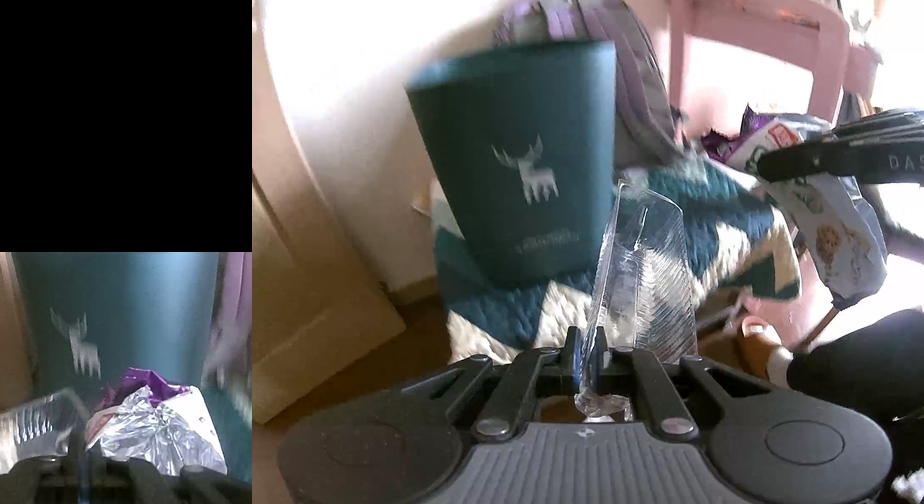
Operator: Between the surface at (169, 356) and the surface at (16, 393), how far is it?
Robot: Roughly 82.8 cm.
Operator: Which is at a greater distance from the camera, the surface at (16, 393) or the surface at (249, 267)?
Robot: The surface at (16, 393).
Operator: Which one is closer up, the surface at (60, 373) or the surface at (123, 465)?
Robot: The surface at (123, 465).
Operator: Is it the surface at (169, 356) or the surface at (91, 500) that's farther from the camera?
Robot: The surface at (169, 356).
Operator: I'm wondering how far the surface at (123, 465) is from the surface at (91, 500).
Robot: Roughly 1.4 cm.
